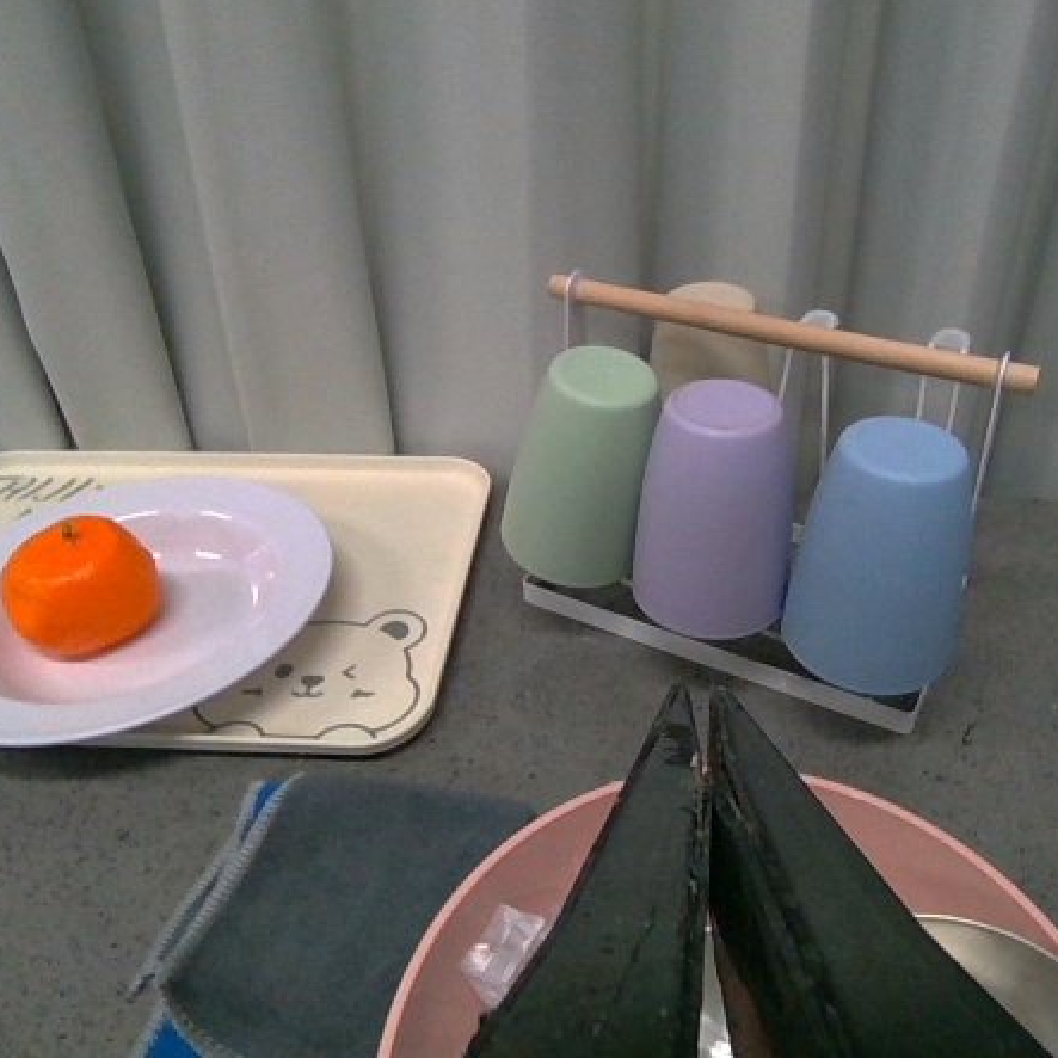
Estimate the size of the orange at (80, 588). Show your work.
Physical size ≈ 7.2 cm
Edges: (49, 526), (109, 645)
Size in the image = sqrt((109 - 49)^2 + (645 - 526)^2) = 133 px
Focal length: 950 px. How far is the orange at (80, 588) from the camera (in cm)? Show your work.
Distance from the camera = focal length * physical size / size in the image = 950 * 7.2 / 133 = 51.4 cm
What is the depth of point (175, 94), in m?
0.560
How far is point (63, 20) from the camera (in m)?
0.525
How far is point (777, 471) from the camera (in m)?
0.418
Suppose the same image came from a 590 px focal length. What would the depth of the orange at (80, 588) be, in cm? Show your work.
Distance from the camera = focal length * physical size / size in the image = 590 * 7.2 / 133 = 31.9 cm
